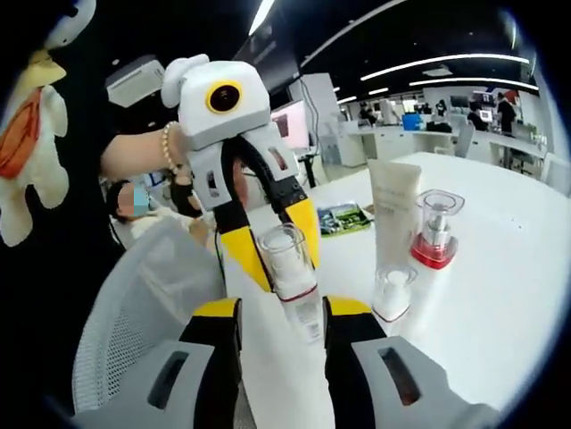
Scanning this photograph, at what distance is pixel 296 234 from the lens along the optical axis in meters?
0.110

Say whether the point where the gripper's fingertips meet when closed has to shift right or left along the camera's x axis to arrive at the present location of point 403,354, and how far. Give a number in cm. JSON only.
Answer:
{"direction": "right", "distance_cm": 3.2}

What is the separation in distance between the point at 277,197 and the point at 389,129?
3584 mm

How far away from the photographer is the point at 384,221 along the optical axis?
0.165m

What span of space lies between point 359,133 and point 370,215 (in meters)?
3.219

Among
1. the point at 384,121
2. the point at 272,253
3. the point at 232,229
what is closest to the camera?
the point at 272,253

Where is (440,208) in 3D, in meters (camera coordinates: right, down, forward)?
(0.112, -0.005, 0.099)

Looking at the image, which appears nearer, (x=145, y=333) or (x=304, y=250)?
(x=304, y=250)

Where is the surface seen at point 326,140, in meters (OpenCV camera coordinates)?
(0.965, -1.630, 3.807)

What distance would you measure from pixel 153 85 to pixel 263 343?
3240mm

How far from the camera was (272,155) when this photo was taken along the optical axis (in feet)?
0.493

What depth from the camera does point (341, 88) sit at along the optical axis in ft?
14.077

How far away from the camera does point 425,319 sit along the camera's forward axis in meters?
0.135

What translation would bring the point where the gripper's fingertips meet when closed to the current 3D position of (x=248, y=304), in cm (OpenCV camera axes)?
(-6.8, 9.3, 16.1)

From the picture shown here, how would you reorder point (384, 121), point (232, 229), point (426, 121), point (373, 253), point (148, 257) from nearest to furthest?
1. point (232, 229)
2. point (148, 257)
3. point (373, 253)
4. point (426, 121)
5. point (384, 121)

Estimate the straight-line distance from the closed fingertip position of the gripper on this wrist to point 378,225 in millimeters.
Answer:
109

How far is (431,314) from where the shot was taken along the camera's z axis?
0.132m

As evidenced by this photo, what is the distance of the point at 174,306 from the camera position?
253 mm

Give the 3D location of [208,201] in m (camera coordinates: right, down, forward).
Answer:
(-0.054, -0.011, 0.131)

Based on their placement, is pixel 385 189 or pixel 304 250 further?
pixel 385 189

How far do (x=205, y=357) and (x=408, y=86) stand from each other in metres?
6.123

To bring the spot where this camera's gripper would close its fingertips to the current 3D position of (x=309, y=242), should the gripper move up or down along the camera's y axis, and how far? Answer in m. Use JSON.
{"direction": "up", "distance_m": 0.037}

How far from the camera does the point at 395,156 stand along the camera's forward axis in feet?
7.673

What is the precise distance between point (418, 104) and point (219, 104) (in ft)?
19.302

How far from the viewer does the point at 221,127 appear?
0.440 ft

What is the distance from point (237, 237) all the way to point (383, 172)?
135mm

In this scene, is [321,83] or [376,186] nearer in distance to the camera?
[376,186]
